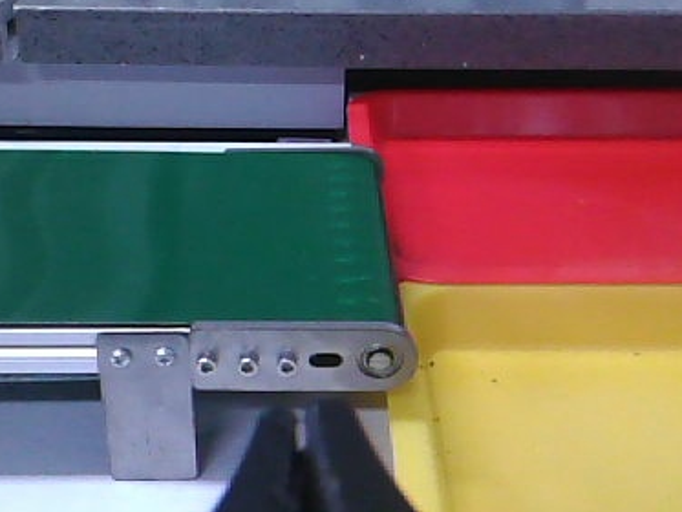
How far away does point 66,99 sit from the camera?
62.1 cm

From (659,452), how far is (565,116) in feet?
1.03

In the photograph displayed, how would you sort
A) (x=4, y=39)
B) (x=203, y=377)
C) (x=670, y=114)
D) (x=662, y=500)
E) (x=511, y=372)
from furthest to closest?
1. (x=670, y=114)
2. (x=4, y=39)
3. (x=511, y=372)
4. (x=662, y=500)
5. (x=203, y=377)

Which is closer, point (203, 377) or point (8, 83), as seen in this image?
point (203, 377)

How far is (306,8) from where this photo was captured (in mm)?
583

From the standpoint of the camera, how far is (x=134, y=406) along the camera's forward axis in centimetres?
33.1

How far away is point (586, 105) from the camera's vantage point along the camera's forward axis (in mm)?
622

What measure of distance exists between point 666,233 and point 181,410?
1.040 feet

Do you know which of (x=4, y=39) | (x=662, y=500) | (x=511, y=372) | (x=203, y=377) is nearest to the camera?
(x=203, y=377)

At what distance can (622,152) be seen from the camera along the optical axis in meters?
0.62

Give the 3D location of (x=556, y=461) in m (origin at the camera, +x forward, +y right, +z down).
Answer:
(0.360, 0.084, 0.080)

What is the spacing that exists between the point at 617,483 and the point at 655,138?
34.8cm

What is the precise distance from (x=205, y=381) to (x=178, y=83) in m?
0.34

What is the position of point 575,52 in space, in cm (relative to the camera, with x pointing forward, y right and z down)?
(59.4, 15.2, -13.3)

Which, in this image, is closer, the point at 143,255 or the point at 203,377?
the point at 203,377

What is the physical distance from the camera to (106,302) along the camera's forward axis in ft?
1.08

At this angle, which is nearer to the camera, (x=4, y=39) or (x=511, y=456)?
(x=511, y=456)

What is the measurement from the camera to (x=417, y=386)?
0.35 meters

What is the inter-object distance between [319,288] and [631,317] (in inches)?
6.35

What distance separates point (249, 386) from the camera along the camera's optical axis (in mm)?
324

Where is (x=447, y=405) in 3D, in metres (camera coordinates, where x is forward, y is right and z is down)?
(0.388, 0.045, 0.063)

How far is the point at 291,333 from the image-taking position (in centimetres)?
31.9

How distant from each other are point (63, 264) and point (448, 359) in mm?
176
